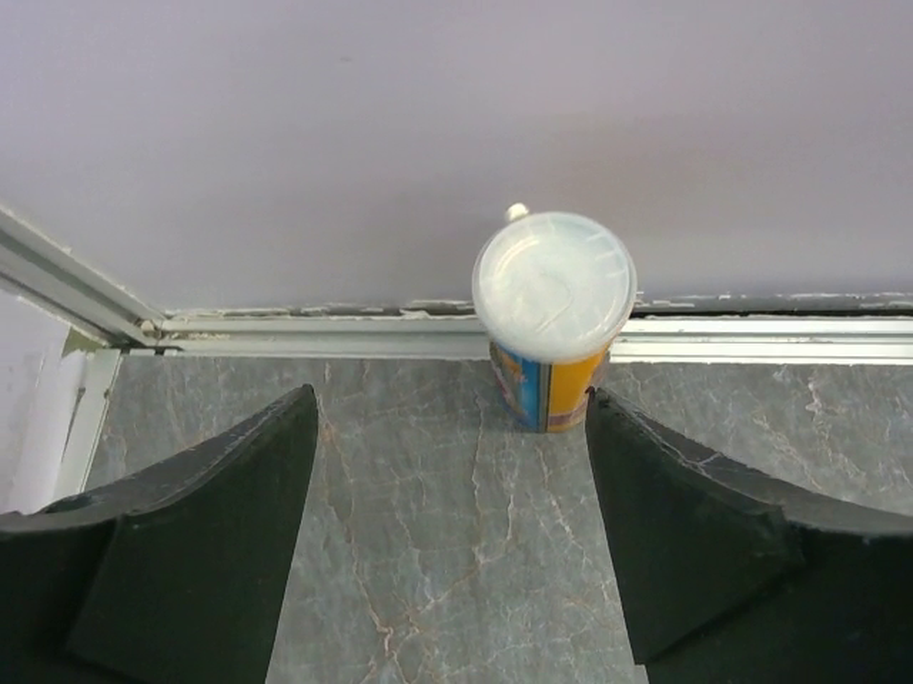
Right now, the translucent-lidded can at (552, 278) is 3.7 in from the gripper tips.
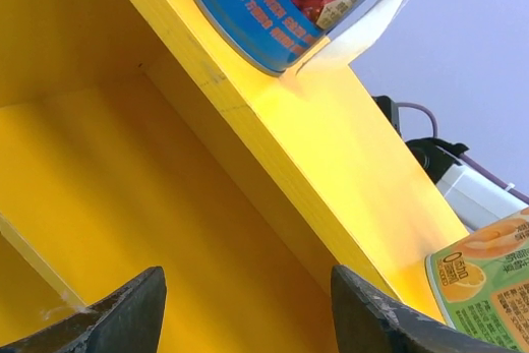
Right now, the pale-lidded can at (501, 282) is 4.8 in from the gripper tips.
